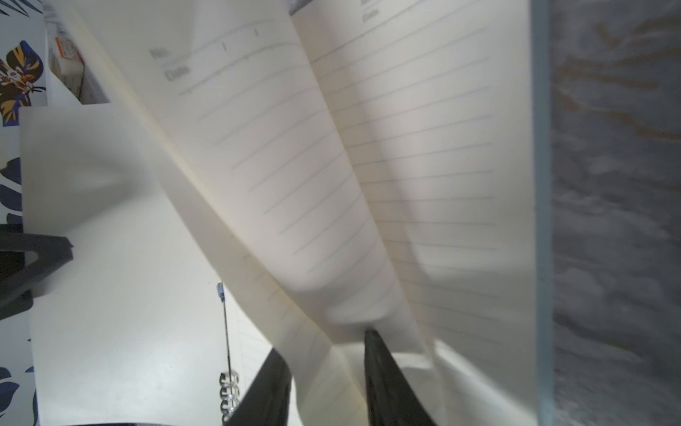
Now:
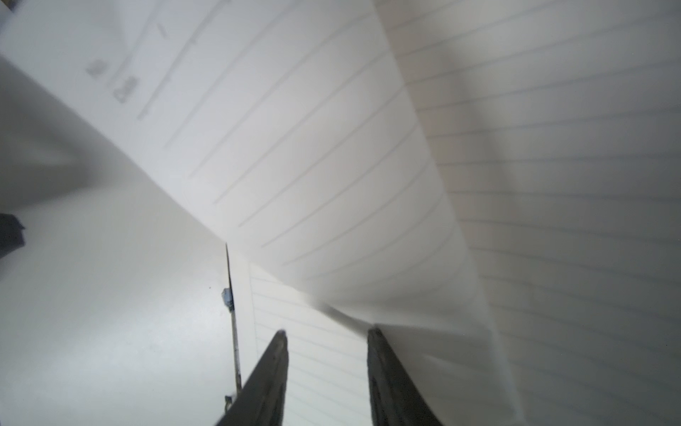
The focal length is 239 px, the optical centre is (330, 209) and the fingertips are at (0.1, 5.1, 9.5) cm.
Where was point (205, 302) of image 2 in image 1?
[204, 296]
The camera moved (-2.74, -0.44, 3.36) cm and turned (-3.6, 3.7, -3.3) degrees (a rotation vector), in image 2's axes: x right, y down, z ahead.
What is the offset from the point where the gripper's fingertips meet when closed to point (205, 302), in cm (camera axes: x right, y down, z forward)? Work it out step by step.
Match in image 1: (204, 296)
Lens distortion: small, but non-square pixels can throw off triangulation
Estimated depth ≈ 15.1 cm
Right of the camera ≈ -7.9 cm
Down from the camera ≈ 5.5 cm
From the fingertips = (right, down, depth) - fingertips = (-7.9, 5.5, 15.1) - (0.1, 5.1, 9.5) = (-8.0, 0.4, 5.6) cm
Between the fingers? no
